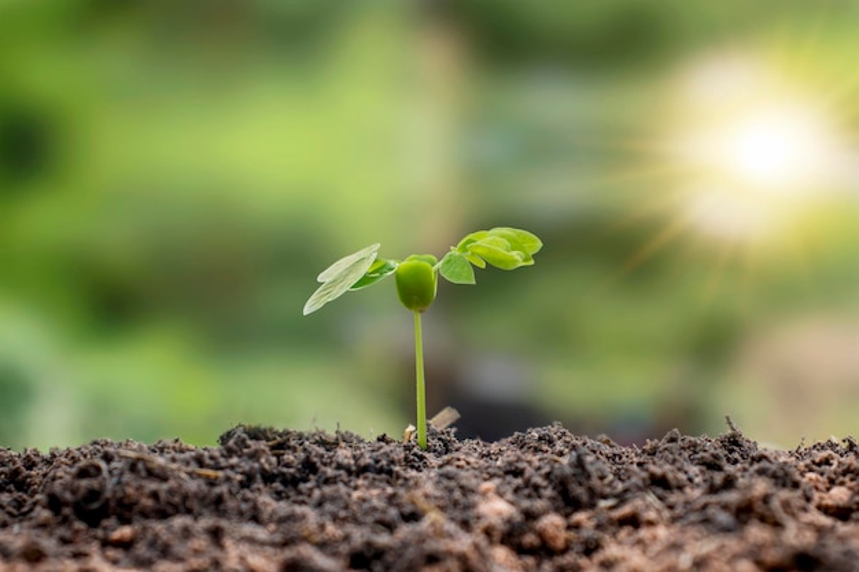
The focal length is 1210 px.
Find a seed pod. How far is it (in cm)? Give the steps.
Location: (416, 281)
Endpoints: (415, 310), (417, 255)
Apparent size = sqrt((417 - 415)^2 + (310 - 255)^2) = 55 px
Real size ≈ 1.2 cm
Distance from the camera = focal length * real size / apparent size = 1210 * 1.2 / 55 = 26.4 cm
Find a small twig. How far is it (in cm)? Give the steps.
Location: (172, 465)
Endpoints: (118, 451), (222, 476)
Apparent size = sqrt((222 - 118)^2 + (476 - 451)^2) = 107 px
Real size ≈ 2.0 cm
Distance from the camera = focal length * real size / apparent size = 1210 * 2.0 / 107 = 22.6 cm
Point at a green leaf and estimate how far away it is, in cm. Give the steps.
Location: (340, 277)
Endpoints: (303, 312), (379, 244)
Apparent size = sqrt((379 - 303)^2 + (312 - 244)^2) = 102 px
Real size ≈ 2.2 cm
Distance from the camera = focal length * real size / apparent size = 1210 * 2.2 / 102 = 26.1 cm
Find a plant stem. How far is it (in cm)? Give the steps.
Location: (420, 383)
Endpoints: (416, 310), (423, 447)
Apparent size = sqrt((423 - 416)^2 + (447 - 310)^2) = 137 px
Real size ≈ 3.0 cm
Distance from the camera = focal length * real size / apparent size = 1210 * 3.0 / 137 = 26.5 cm
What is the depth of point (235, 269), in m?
0.36
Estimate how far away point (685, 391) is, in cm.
35.6
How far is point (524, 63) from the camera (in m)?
0.36
